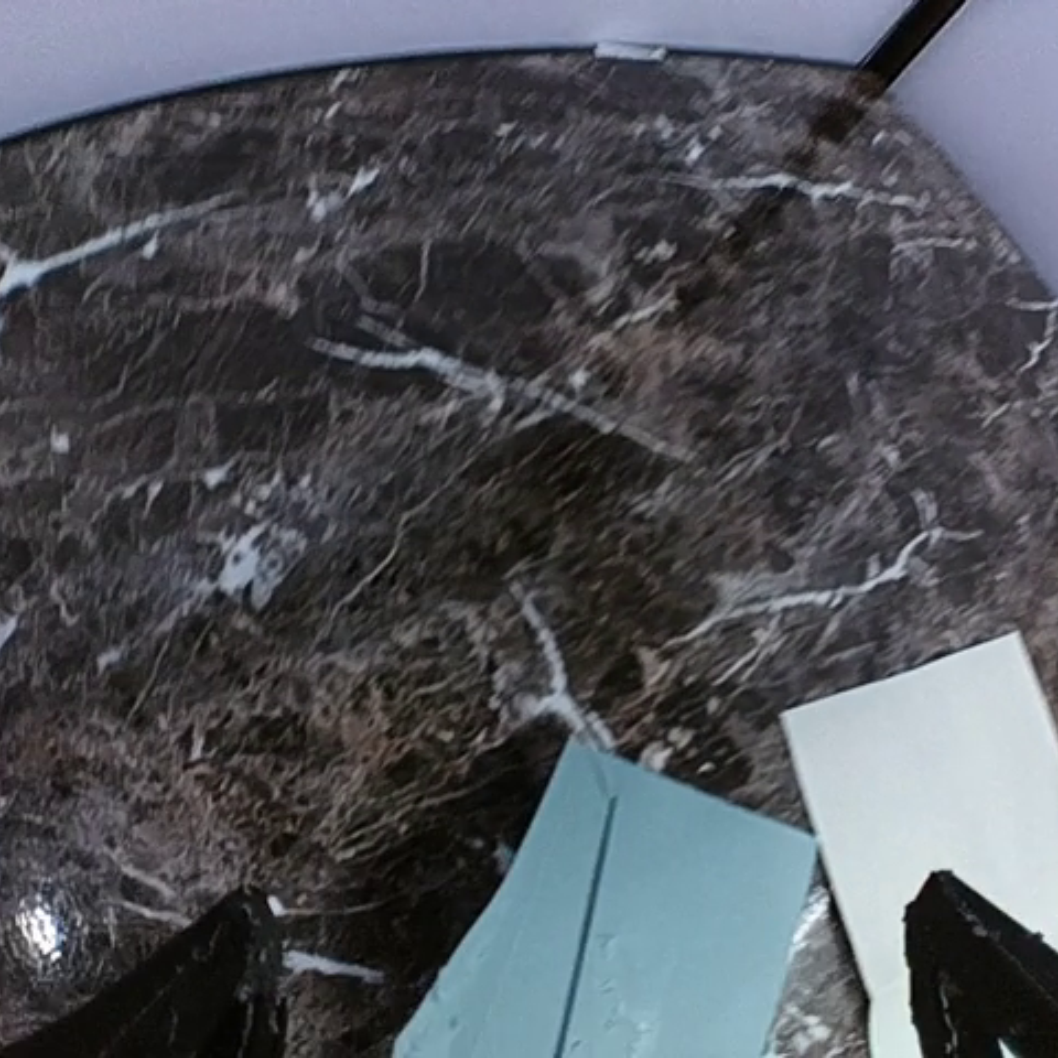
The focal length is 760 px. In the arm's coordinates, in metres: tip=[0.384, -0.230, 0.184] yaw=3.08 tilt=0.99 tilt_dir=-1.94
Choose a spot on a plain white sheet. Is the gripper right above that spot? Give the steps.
Plain white sheet: pixel (933, 770)
Spot straight below the gripper: (395, 919)
Offset right in the image ≈ 0.239 m
Offset up in the image ≈ 0.056 m
Image right, in the arm's axes = (cos(yaw), sin(yaw)) = (cos(3.08), sin(3.08)) = (-0.998, 0.062)
Image up, in the arm's axes = (-sin(yaw), cos(yaw)) = (-0.062, -0.998)
Move = offset right × image right + offset up × image up = 0.239 × (-0.998, 0.062) + 0.056 × (-0.062, -0.998) = (-0.242, -0.041) m
Goal = tip + move = (0.384, -0.230) + (-0.242, -0.041) = (0.142, -0.271) m
Distance to move = √((-0.242)² + (-0.041)²) = 0.245 m
Lined up (within 0.02 m)? 0.245 ≥ 0.02, so no
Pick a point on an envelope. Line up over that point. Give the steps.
Envelope: pixel (633, 935)
Spot straight below the gripper: (395, 919)
Offset right in the image ≈ 0.082 m
Offset up in the image ≈ -0.005 m
Image right, in the arm's axes = (cos(yaw), sin(yaw)) = (cos(3.08), sin(3.08)) = (-0.998, 0.062)
Image up, in the arm's axes = (-sin(yaw), cos(yaw)) = (-0.062, -0.998)
Move = offset right × image right + offset up × image up = 0.082 × (-0.998, 0.062) + (-0.005) × (-0.062, -0.998) = (-0.082, 0.010) m
Goal = tip + move = (0.384, -0.230) + (-0.082, 0.010) = (0.302, -0.220) m
Distance to move = √((-0.082)² + 0.010²) = 0.083 m
Lined up to begin with (within 0.02 m)? 0.083 ≥ 0.02, so no
